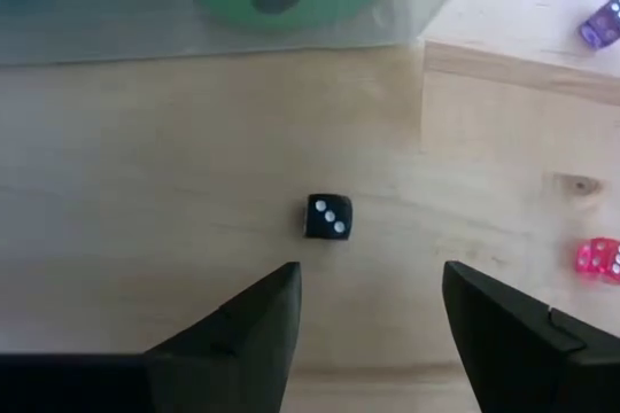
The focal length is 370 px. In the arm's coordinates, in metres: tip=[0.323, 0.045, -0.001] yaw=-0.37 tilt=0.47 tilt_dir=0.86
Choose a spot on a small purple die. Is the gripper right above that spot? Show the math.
Small purple die: at (615, 18)
Where the gripper would land: (365, 271)
Gap right in the image ≈ 0.097 m
Gap up in the image ≈ 0.096 m
Image right, in the arm's axes = (cos(yaw), sin(yaw)) = (cos(-0.37), sin(-0.37)) = (0.932, -0.362)
Image up, in the arm's axes = (-sin(yaw), cos(yaw)) = (0.362, 0.932)
Move = gap right × image right + gap up × image up = 0.097 × (0.932, -0.362) + 0.096 × (0.362, 0.932) = (0.125, 0.054) m
Goal = tip + move = (0.323, 0.045) + (0.125, 0.054) = (0.448, 0.099) m
Distance to move = √(0.125² + 0.054²) = 0.136 m
Lined up (within 0.02 m)? 0.136 ≥ 0.02, so no
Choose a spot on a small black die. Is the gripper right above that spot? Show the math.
Small black die: at (330, 211)
Where the gripper would land: (365, 271)
Gap right in the image ≈ -0.014 m
Gap up in the image ≈ 0.019 m
Image right, in the arm's axes = (cos(yaw), sin(yaw)) = (cos(-0.37), sin(-0.37)) = (0.932, -0.362)
Image up, in the arm's axes = (-sin(yaw), cos(yaw)) = (0.362, 0.932)
Move = gap right × image right + gap up × image up = -0.014 × (0.932, -0.362) + 0.019 × (0.362, 0.932) = (-0.006, 0.023) m
Goal = tip + move = (0.323, 0.045) + (-0.006, 0.023) = (0.317, 0.068) m
Distance to move = √((-0.006)² + 0.023²) = 0.024 m
Lined up (within 0.02 m)? 0.024 ≥ 0.02, so no
